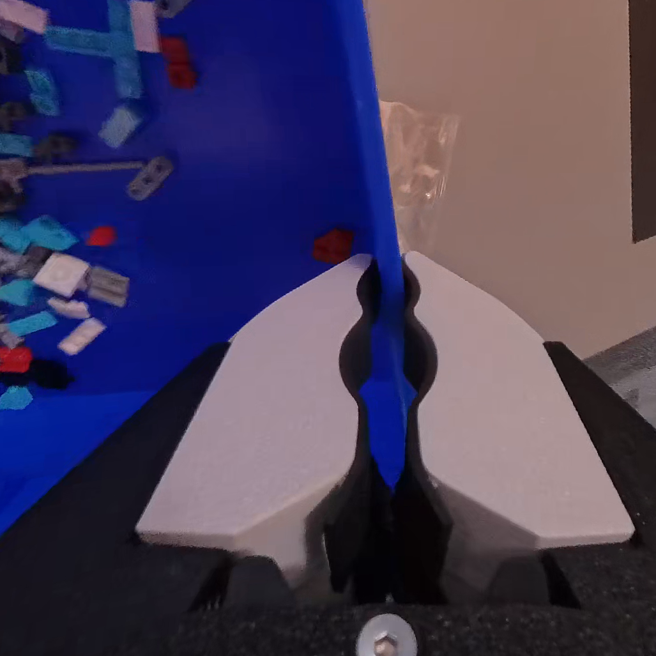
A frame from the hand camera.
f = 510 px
**Camera-to-point at [176, 319] range? Answer in mm. Leave out the unit.**
259

**Camera-to-point at [30, 292] range? Answer in mm. Leave out the unit.**
257

**Camera-to-point at [255, 237] range? Answer in mm. Leave out the unit.**
232

**Camera-to-point at [229, 256] range? Answer in mm. Leave out the unit.**
238

**Camera-to-point at [149, 553] range? Answer in mm. Leave out the unit.**
67

**Camera-to-point at [584, 558] range? Answer in mm. Leave out the unit.**
61

**Compute the norm of the vector from the point at [356, 43] to the point at [584, 558]. Answer in mm. Leave out the unit.**
91

